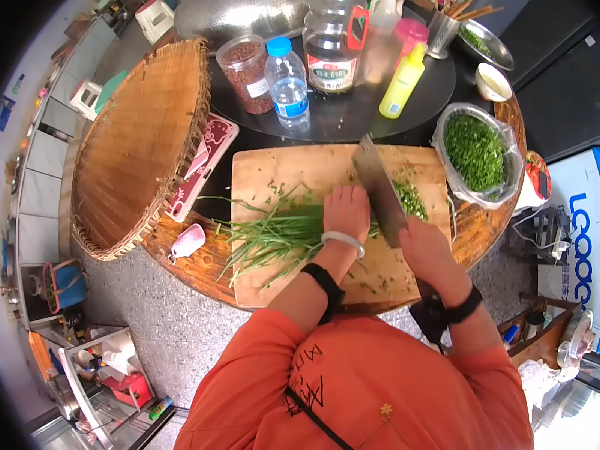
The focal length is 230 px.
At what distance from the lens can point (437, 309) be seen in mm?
252

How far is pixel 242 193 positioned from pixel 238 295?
0.654 ft

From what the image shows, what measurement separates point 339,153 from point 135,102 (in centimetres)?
65.4

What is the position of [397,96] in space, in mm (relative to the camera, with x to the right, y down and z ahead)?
(181, -255, 369)

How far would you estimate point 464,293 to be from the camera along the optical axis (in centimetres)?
22.6

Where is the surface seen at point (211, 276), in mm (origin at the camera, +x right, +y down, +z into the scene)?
(-191, 107, 459)

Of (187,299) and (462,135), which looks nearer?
(462,135)

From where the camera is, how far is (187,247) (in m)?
0.449

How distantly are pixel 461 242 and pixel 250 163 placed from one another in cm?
47.8

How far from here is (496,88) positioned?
0.418 m

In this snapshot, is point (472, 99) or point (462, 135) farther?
point (472, 99)

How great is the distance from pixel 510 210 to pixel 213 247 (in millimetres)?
743

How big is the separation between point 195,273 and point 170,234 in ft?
0.358

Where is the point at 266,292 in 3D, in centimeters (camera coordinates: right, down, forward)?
(-6.3, 12.5, 41.3)

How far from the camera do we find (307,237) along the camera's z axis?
41.9cm

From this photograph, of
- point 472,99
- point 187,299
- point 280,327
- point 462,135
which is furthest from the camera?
point 187,299

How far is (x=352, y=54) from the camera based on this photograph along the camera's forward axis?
1.107 feet

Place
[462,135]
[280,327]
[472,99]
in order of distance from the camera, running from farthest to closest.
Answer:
1. [472,99]
2. [462,135]
3. [280,327]

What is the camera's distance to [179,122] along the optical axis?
1.473ft

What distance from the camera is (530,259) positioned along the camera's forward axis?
106.4 cm

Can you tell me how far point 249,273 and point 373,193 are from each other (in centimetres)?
26.7

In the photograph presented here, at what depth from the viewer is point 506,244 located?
3.678 ft

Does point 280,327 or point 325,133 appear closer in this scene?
point 280,327
